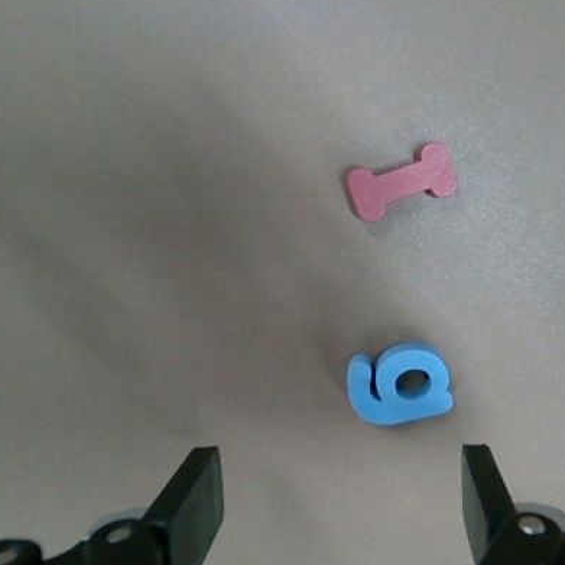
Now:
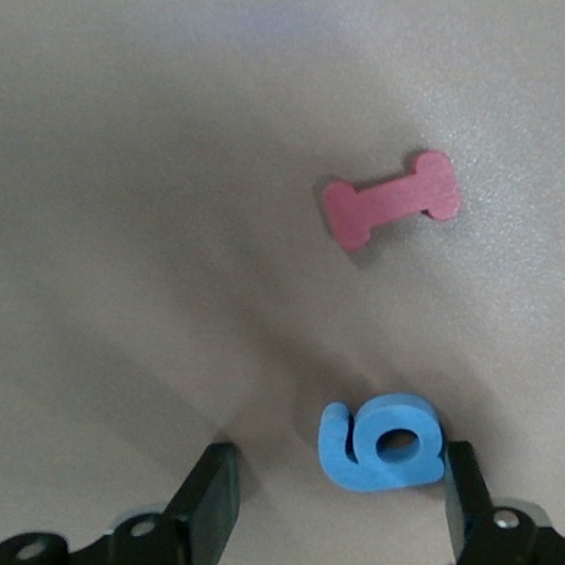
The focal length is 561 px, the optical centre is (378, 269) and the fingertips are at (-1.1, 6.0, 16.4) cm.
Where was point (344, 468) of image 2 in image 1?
[369, 405]
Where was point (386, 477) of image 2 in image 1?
[405, 411]
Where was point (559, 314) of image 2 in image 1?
[540, 275]
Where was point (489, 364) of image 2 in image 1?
[484, 317]
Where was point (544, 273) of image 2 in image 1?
[525, 241]
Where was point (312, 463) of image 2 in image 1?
[341, 402]
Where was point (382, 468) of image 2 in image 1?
[401, 404]
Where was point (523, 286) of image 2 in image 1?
[509, 252]
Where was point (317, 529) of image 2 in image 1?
[342, 457]
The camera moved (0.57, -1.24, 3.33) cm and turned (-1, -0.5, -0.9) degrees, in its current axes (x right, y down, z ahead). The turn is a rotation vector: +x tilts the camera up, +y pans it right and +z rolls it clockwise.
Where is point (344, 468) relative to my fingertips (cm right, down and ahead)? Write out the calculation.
Same point in image 1: (369, 405)
Lens distortion: small
Without the rotation = (369, 405) rotated by (1, 0.5, 0.9) degrees = (372, 395)
Shift in y = 395 - 468 = -73 px
Pixels from centre = 395 - 269 = 126 px
Depth = (focal length · move down - pixels from centre · move ahead) / shift = (561 · (-1.24) - 126 · 3.33) / (-73) = (-695.64 - 419.58) / (-73) = -1115.22 / (-73) = 15.3 cm
Right of the camera = (x - centre x) · depth / focal length = (344 - 378) · 15.3 / 561 = -0.9 cm
Down from the camera = (y - centre y) · depth / focal length = (468 - 269) · 15.3 / 561 = 5.4 cm
Offset = (right, down, depth) - fingertips = (-0.9, 5.4, 15.3) - (-1.1, 6.0, 16.4) = (0.2, -0.6, -1.1) cm
Between the fingers? yes
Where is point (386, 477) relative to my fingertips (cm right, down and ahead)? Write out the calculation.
Same point in image 1: (405, 411)
Lens distortion: small
Without the rotation = (405, 411) rotated by (1, 0.5, 0.9) degrees = (408, 401)
Shift in y = 401 - 477 = -76 px
Pixels from centre = 401 - 269 = 132 px
Depth = (focal length · move down - pixels from centre · move ahead) / shift = (561 · (-1.24) - 132 · 3.33) / (-76) = (-695.64 - 439.56) / (-76) = -1135.2 / (-76) = 14.9 cm
Right of the camera = (x - centre x) · depth / focal length = (386 - 378) · 14.9 / 561 = 0.2 cm
Down from the camera = (y - centre y) · depth / focal length = (477 - 269) · 14.9 / 561 = 5.5 cm
Offset = (right, down, depth) - fingertips = (0.2, 5.5, 14.9) - (-1.1, 6.0, 16.4) = (1.3, -0.5, -1.5) cm
Between the fingers? yes
